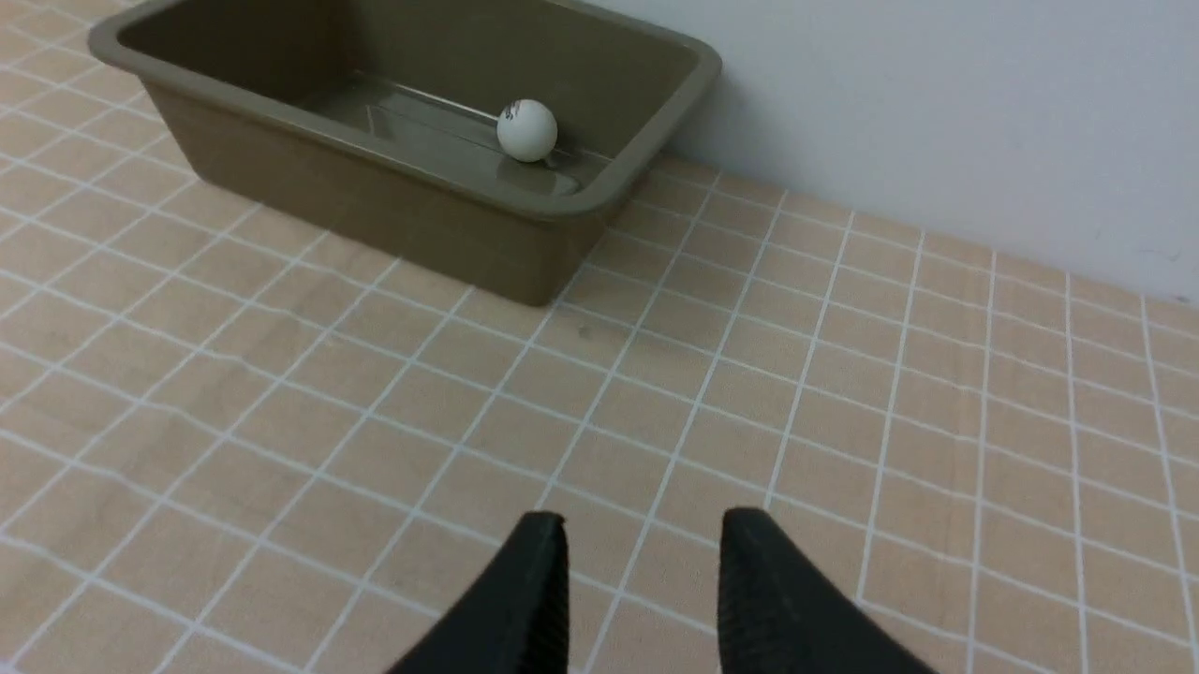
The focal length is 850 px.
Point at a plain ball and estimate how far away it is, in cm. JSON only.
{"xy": [526, 127], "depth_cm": 55.1}
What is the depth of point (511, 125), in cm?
55.2
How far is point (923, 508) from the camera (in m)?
0.406
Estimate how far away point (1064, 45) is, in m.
0.485
